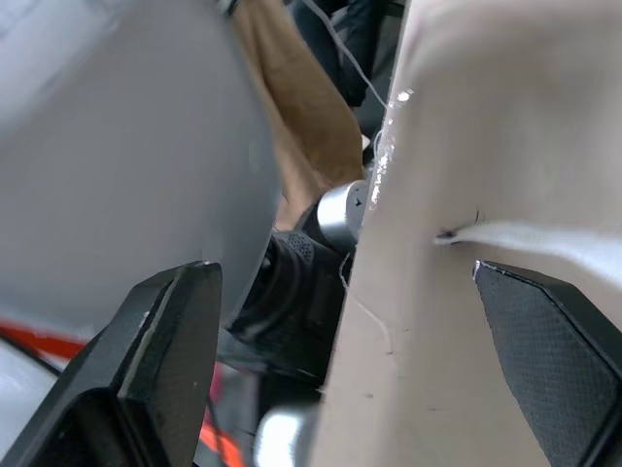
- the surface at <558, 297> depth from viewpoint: 0.072 m.
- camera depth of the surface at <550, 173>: 0.180 m.
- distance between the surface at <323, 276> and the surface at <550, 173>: 0.218 m.
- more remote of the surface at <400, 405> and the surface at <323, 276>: The surface at <323, 276>.
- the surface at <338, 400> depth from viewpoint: 0.169 m.
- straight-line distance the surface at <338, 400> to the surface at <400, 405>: 0.029 m.
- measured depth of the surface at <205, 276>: 0.086 m.
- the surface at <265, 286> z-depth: 0.308 m.
